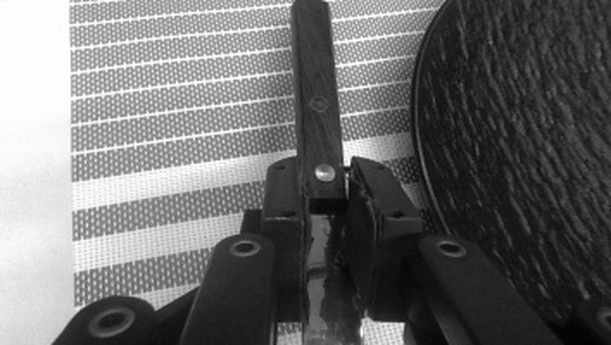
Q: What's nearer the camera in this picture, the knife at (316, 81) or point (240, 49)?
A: the knife at (316, 81)
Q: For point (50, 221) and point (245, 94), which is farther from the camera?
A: point (245, 94)
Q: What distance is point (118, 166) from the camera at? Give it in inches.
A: around 5.6 in
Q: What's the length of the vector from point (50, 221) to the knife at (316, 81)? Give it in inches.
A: around 4.3 in
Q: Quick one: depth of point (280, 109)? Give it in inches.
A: around 6.3 in
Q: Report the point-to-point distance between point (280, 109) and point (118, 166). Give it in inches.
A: around 2.7 in
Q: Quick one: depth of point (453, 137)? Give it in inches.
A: around 5.6 in
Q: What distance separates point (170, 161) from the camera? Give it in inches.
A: around 5.8 in
